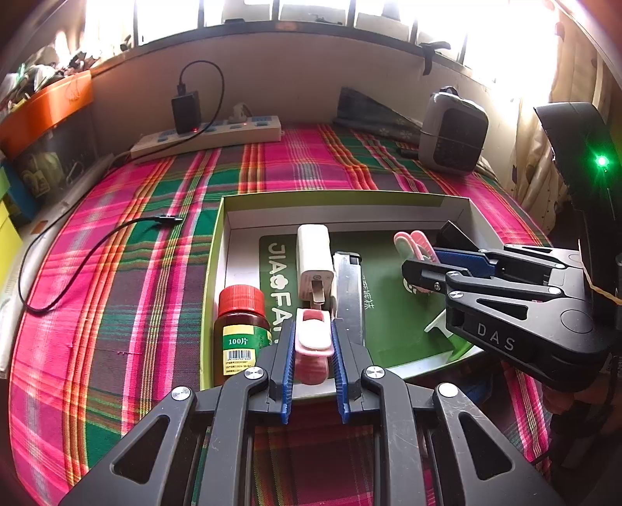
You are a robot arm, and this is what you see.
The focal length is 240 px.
depth from camera for the silver stapler at [349, 288]
The depth is 15.5 cm.
Distance, the white power strip at [210, 134] to the white charger at [313, 261]?
It's about 29.5 cm.
distance from camera to the grey heater at [453, 130]?
Roughly 26.7 cm.
How far from the silver stapler at [349, 288] is the brown red-capped pill bottle at [240, 331]?
Straight line: 7.7 cm.
How far back from the lens is the white power strip at [210, 134]?
The depth is 30.1 cm.
Find the real distance, not the image one, between the spot at [476, 284] and the spot at [480, 404].
About 9.4 cm.
How far away does the pink curved clip at [412, 243] sit from the point where this was shot?
16.5 cm, roughly.
How long would a straight line from the pink-and-white clip at [313, 339] to the shallow green-rimmed box at [342, 197] be?
Estimated: 12.7 cm.
